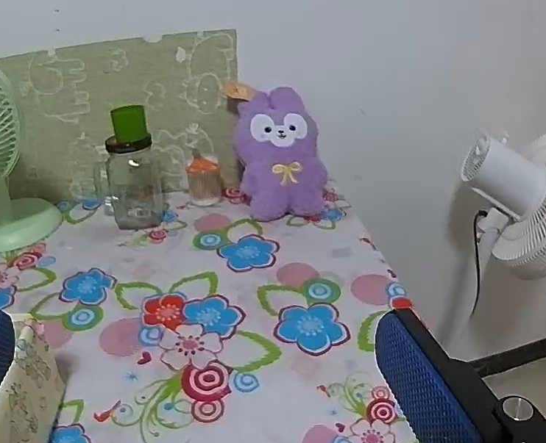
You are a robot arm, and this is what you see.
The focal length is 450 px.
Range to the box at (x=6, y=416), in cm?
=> 26 centimeters
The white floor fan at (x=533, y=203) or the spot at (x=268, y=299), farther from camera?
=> The white floor fan at (x=533, y=203)
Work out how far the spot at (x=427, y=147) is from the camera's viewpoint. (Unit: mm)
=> 858 millimeters
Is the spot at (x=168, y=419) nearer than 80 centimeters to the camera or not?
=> Yes
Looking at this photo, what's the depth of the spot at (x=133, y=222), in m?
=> 0.68 meters
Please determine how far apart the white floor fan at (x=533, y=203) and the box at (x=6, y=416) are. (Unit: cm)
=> 81 centimeters
